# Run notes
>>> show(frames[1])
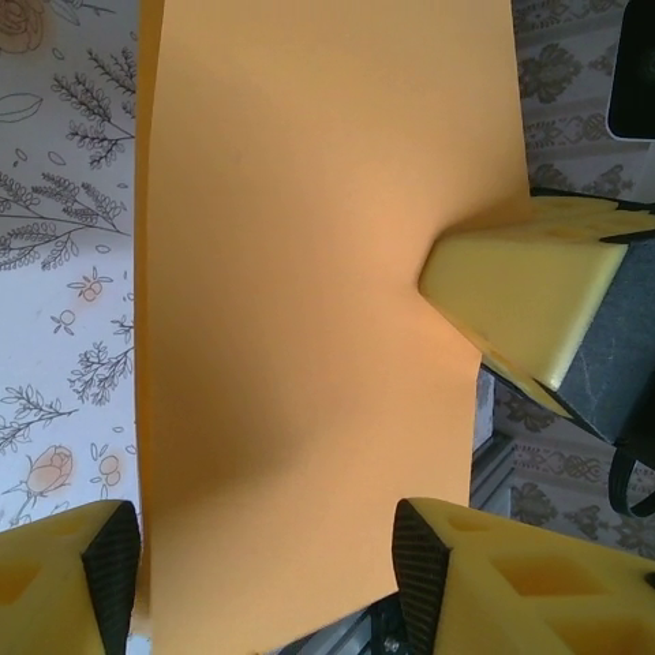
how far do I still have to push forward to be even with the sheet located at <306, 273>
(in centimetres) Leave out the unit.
3.7
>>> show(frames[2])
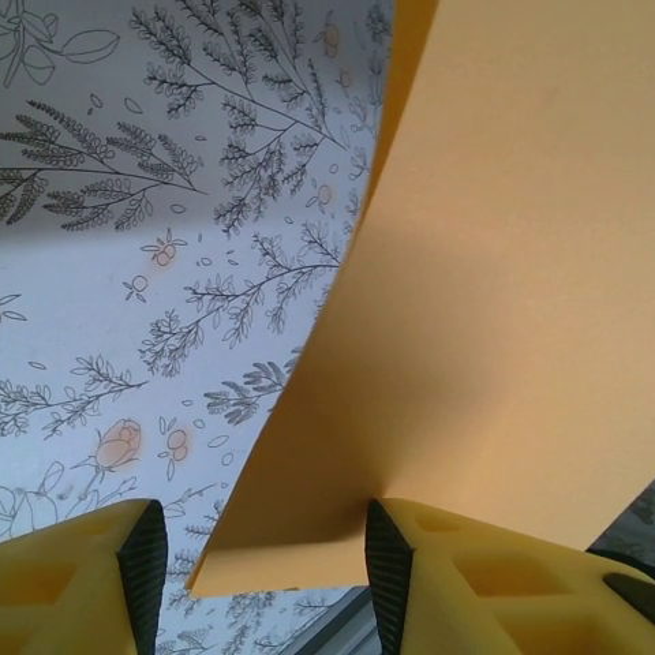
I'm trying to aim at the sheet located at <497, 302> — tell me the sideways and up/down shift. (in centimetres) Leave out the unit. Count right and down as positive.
[+2.9, -4.5]
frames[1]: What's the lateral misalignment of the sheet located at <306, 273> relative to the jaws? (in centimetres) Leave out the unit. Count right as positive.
+0.9
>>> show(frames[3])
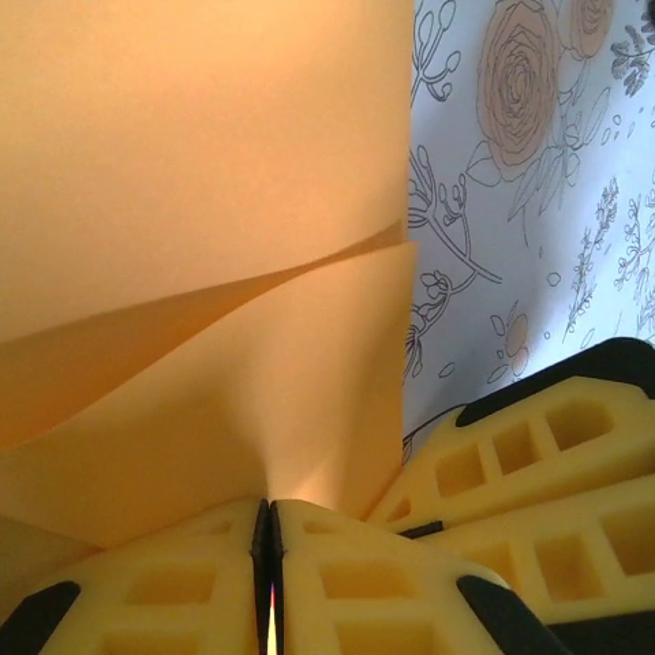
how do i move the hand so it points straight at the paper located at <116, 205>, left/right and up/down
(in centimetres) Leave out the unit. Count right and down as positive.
[-1.9, -5.7]
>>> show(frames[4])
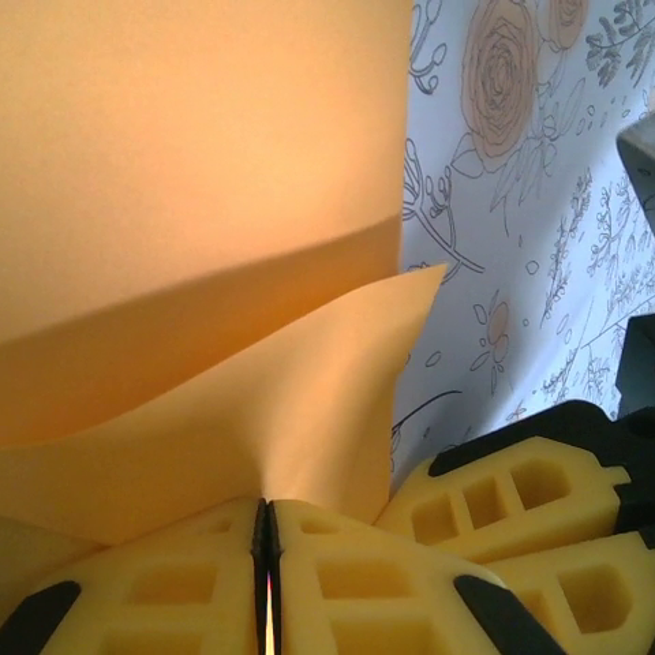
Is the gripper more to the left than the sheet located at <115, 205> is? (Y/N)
N.
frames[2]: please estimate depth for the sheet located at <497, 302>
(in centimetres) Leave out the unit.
6.9
